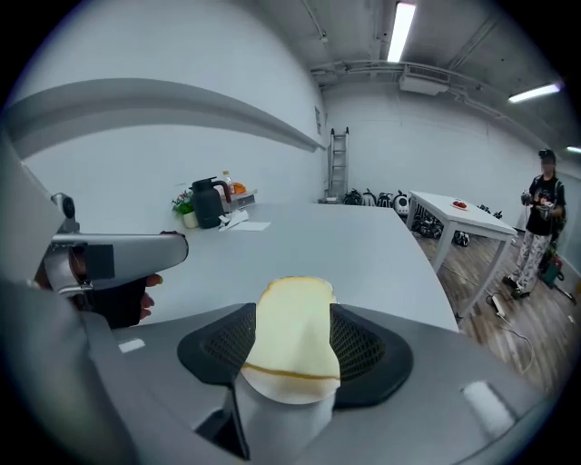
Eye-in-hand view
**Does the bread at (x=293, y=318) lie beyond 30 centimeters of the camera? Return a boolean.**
False

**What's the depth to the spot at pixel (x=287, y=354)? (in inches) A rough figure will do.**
It's roughly 5 inches from the lens.

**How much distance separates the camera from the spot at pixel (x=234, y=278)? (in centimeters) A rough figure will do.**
The spot at pixel (x=234, y=278) sits about 27 centimeters away.

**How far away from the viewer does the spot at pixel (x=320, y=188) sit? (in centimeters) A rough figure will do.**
267 centimeters or so.

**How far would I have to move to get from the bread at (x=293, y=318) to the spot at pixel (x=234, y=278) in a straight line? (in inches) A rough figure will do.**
It's about 6 inches.

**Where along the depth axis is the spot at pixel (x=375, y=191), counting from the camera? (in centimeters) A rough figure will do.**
Somewhere near 257 centimeters.

